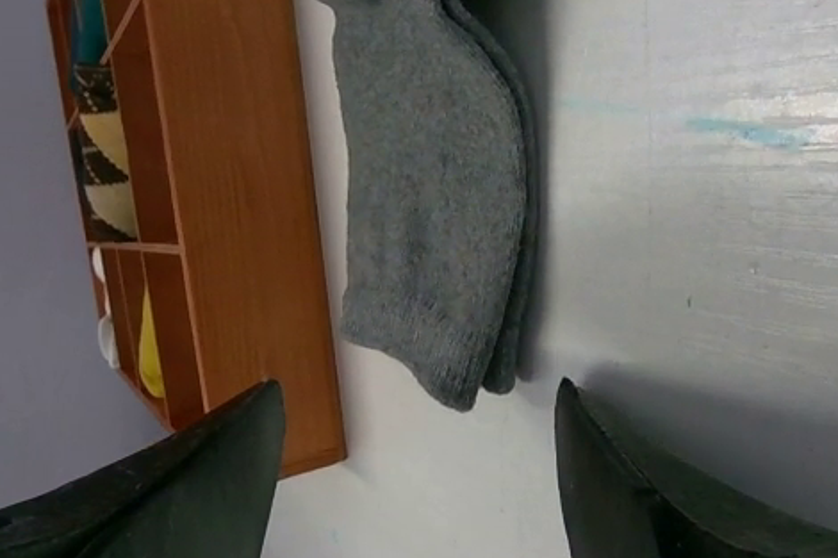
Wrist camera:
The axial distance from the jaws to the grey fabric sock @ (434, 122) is 2.4 in.
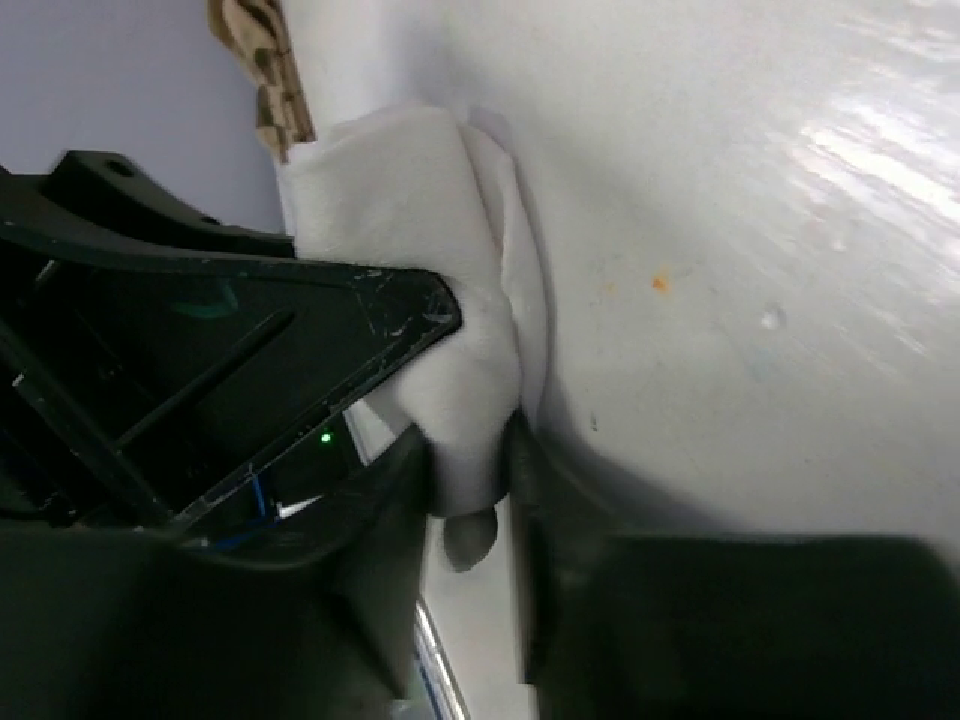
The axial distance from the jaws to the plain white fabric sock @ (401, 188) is 1.0 in.
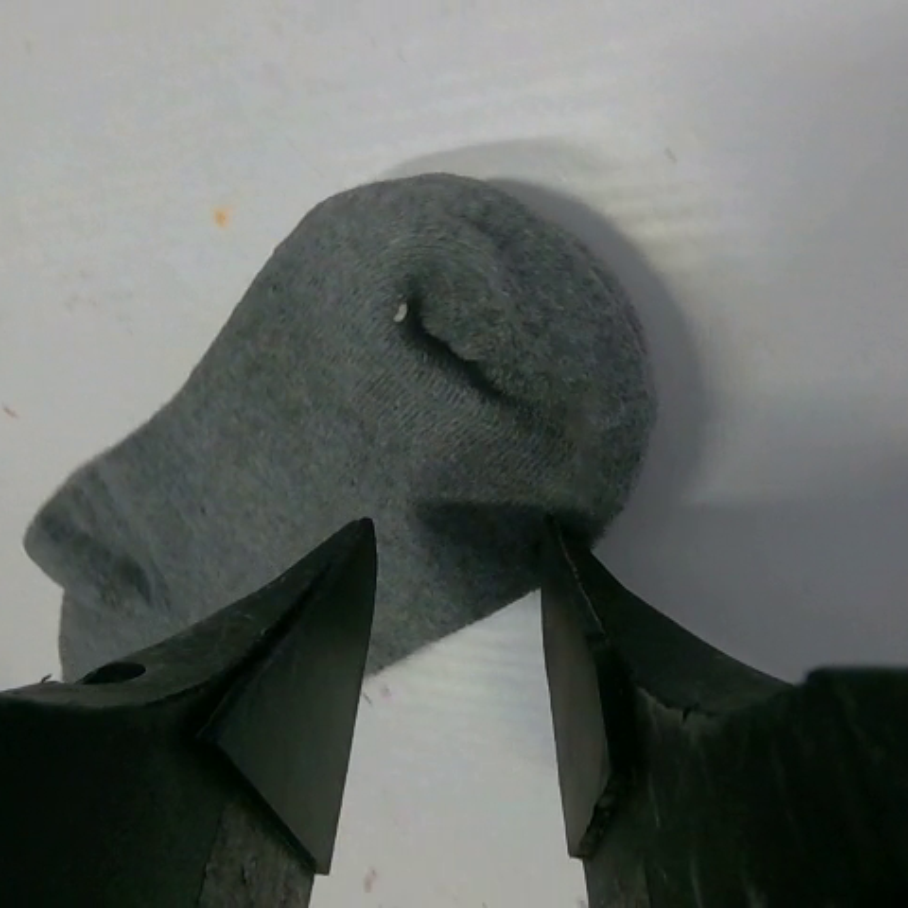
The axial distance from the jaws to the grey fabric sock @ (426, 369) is 1.0 in.
